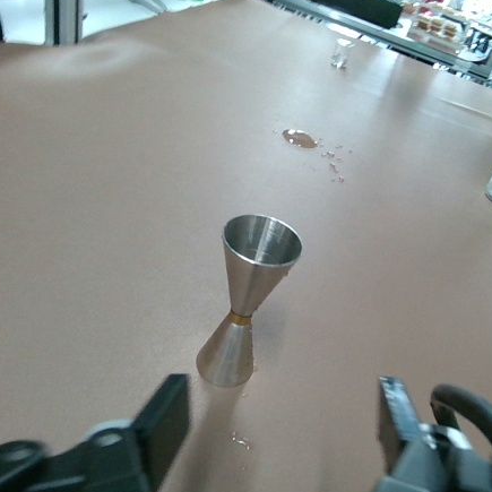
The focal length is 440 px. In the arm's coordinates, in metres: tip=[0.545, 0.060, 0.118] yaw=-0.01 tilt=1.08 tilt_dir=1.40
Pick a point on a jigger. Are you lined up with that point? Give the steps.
Jigger: at (264, 248)
Going straight down, the gripper lands: below the picture
Offset right in the picture ≈ -0.013 m
Offset up in the picture ≈ 0.121 m
Picture right, in the arm's axes = (cos(yaw), sin(yaw)) = (cos(-0.01), sin(-0.01)) = (1.000, -0.010)
Picture up, in the arm's axes = (-sin(yaw), cos(yaw)) = (0.010, 1.000)
Move = offset right × picture right + offset up × picture up = -0.013 × (1.000, -0.010) + 0.121 × (0.010, 1.000) = (-0.012, 0.121) m
Target = tip + move = (0.545, 0.060) + (-0.012, 0.121) = (0.533, 0.181) m
Length of the move = √((-0.012)² + 0.121²) = 0.122 m
Lined up (within 0.02 m)? 0.122 ≥ 0.02, so no
